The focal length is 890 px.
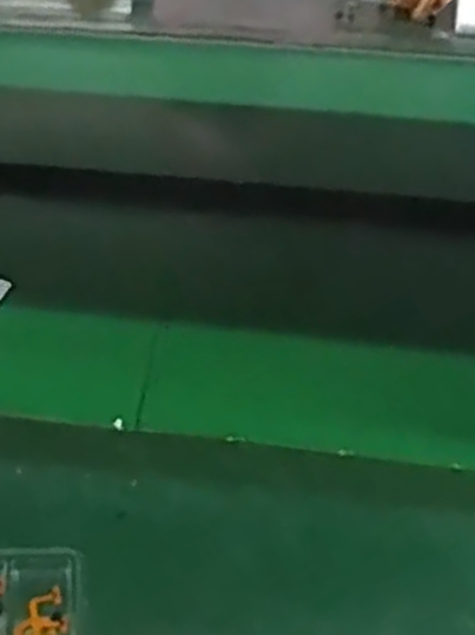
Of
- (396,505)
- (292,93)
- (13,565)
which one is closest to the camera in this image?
(13,565)

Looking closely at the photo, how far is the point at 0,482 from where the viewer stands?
0.613m

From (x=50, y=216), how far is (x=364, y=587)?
1.571 feet

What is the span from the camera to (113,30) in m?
1.193

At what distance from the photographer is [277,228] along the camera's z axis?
0.855m

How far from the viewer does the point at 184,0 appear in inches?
49.59

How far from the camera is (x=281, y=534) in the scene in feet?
1.962

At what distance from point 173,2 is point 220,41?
0.374ft

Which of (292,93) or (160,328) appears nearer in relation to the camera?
(160,328)

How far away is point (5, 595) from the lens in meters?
0.546

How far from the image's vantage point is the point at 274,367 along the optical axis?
0.727m

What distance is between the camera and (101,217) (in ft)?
2.832

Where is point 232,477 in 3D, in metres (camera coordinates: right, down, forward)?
(-0.004, 0.114, 0.629)

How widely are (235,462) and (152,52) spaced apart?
0.700 meters

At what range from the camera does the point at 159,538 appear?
587 millimetres

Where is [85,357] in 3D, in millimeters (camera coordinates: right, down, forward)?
(-125, 33, 722)

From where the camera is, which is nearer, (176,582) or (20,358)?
(176,582)

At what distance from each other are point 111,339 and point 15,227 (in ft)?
0.611

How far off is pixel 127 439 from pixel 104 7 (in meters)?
0.803

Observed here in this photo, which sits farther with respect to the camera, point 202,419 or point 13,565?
point 202,419

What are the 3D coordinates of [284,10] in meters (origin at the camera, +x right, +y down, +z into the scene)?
(0.058, -0.408, 1.264)

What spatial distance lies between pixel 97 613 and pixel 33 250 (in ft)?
1.270

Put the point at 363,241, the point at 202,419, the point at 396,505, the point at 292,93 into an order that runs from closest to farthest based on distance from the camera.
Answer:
the point at 396,505 < the point at 202,419 < the point at 363,241 < the point at 292,93
